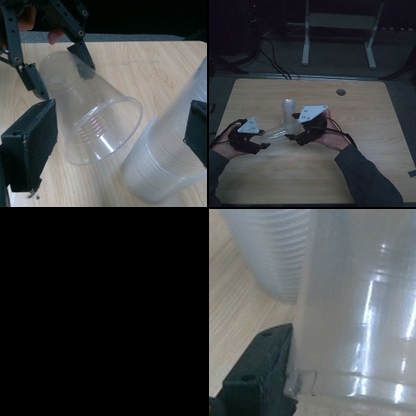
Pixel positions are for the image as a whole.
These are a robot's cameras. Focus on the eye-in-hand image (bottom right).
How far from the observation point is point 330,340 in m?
0.08

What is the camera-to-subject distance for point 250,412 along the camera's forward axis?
0.238 feet

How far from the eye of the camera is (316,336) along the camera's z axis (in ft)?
0.26

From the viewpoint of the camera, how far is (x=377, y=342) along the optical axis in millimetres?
73

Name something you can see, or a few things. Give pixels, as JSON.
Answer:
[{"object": "single clear plastic cup", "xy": [401, 310]}]

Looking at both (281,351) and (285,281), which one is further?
(285,281)

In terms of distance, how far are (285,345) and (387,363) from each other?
0.03 m

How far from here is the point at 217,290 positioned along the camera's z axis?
0.806ft

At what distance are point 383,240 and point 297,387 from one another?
40mm

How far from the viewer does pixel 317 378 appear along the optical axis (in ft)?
0.25

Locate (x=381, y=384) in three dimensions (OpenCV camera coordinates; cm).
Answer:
(1.5, 1.6, 7.1)

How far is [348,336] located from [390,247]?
0.02 m

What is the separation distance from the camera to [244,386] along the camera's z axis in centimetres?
7.1

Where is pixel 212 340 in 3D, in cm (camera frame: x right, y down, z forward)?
(-6.6, 1.9, 22.6)

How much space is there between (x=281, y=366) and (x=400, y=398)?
3.1 cm

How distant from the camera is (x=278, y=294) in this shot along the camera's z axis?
0.22m

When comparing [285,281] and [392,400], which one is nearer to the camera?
[392,400]

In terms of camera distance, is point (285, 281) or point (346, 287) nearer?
point (346, 287)
